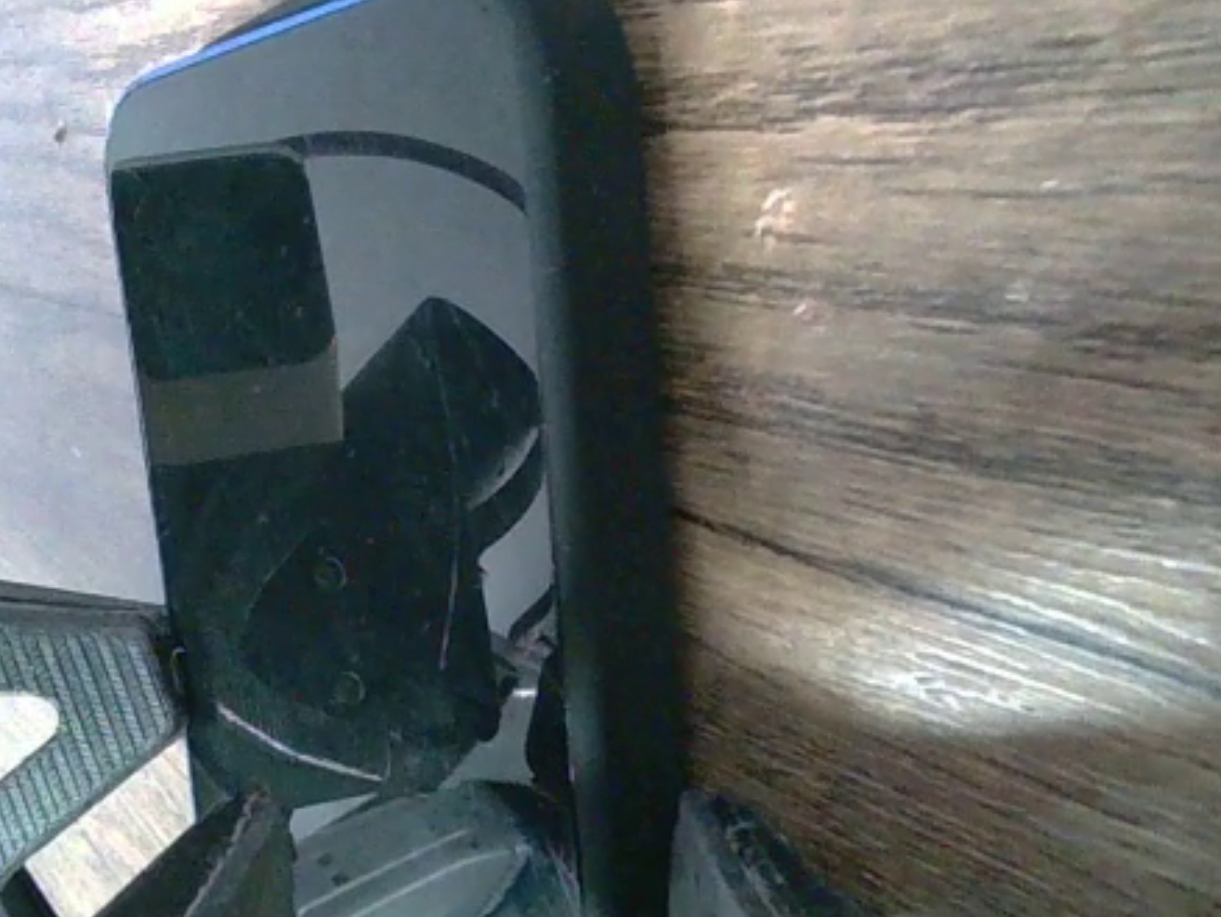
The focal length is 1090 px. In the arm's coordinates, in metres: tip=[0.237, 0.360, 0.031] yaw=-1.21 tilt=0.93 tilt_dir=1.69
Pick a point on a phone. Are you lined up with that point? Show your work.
Phone: at (380, 190)
Spot straight below the gripper: (528, 840)
Offset right in the image ≈ -0.019 m
Offset up in the image ≈ 0.057 m
Image right, in the arm's axes = (cos(yaw), sin(yaw)) = (cos(-1.21), sin(-1.21)) = (0.353, -0.936)
Image up, in the arm's axes = (-sin(yaw), cos(yaw)) = (0.936, 0.353)
Move = offset right × image right + offset up × image up = -0.019 × (0.353, -0.936) + 0.057 × (0.936, 0.353) = (0.047, 0.038) m
Target = tip + move = (0.237, 0.360) + (0.047, 0.038) = (0.284, 0.398) m
Distance to move = √(0.047² + 0.038²) = 0.060 m
Lined up (within 0.02 m)? 0.060 ≥ 0.02, so no
